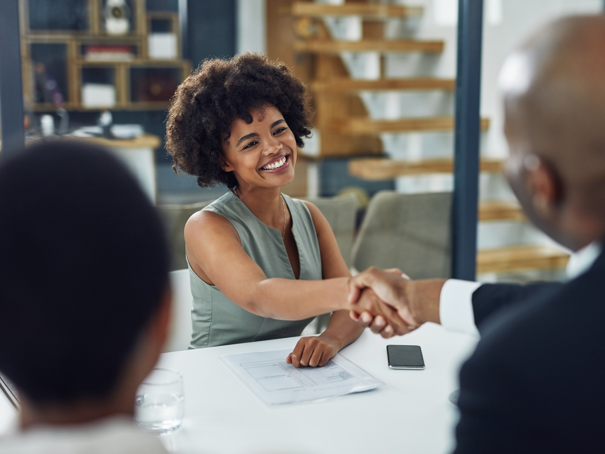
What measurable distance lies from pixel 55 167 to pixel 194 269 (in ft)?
4.32

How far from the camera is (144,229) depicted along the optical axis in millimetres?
619

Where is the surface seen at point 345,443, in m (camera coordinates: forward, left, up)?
(1.18, -0.08, -0.39)

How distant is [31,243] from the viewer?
0.58m

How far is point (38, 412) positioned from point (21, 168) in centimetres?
23

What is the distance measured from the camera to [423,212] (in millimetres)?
3342

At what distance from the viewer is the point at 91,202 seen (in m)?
0.60

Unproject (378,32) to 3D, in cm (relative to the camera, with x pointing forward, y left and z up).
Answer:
(342, -39, 101)

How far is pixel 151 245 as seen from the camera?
2.05 ft

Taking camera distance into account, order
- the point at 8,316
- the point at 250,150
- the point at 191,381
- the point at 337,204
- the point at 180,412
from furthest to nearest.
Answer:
the point at 337,204 → the point at 250,150 → the point at 191,381 → the point at 180,412 → the point at 8,316

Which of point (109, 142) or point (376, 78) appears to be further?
point (376, 78)

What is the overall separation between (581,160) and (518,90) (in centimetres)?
11

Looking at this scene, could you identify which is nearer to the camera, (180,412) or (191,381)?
(180,412)

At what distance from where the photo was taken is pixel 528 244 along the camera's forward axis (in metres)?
3.89

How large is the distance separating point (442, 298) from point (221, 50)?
1.89 metres

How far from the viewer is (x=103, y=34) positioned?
285cm

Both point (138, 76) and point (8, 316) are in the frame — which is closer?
point (8, 316)

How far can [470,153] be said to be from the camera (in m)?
3.30

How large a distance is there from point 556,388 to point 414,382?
76 cm

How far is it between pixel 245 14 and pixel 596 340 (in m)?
2.59

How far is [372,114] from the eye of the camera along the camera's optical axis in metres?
3.45

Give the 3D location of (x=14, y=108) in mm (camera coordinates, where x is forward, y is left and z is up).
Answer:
(2531, 1103, 455)

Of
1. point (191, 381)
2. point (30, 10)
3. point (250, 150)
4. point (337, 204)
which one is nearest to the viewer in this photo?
point (191, 381)
